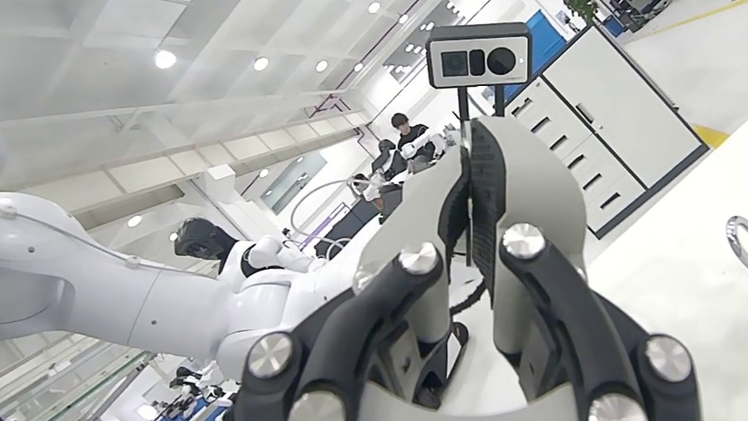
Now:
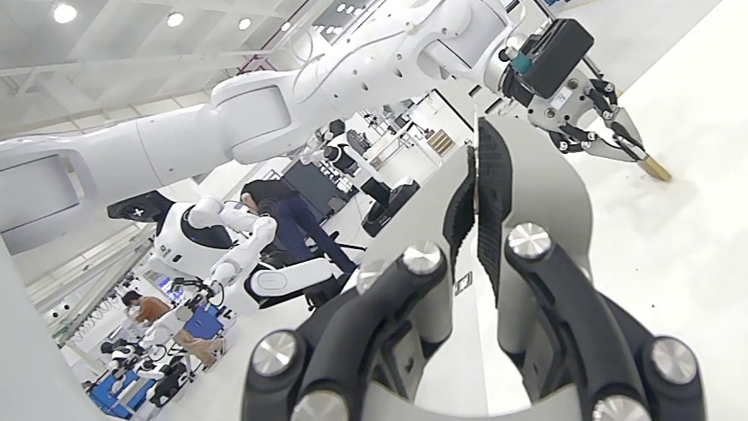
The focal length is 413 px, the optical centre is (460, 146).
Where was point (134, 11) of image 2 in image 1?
[221, 59]
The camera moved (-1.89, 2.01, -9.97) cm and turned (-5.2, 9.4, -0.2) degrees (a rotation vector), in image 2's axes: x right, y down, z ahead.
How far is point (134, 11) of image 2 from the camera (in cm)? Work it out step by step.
Same point in image 1: (221, 59)
Lens distortion: too large to triangulate
Estimated depth: about 394.8 cm
